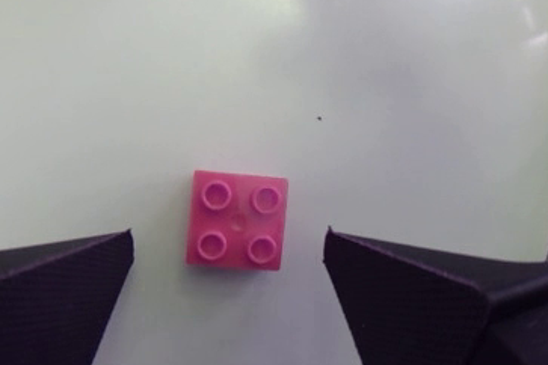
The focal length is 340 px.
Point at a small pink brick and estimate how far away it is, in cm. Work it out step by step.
Pixel: (239, 220)
Endpoints: (188, 217), (285, 225)
Apparent size = sqrt((285 - 188)^2 + (225 - 217)^2) = 97 px
Physical size: about 3.1 cm
Distance = focal length * physical size / apparent size = 340 * 3.1 / 97 = 10.9 cm
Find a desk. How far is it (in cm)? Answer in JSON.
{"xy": [62, 86], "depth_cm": 12.9}
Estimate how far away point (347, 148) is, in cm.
13.4
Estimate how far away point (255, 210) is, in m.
0.106
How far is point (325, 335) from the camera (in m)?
0.124
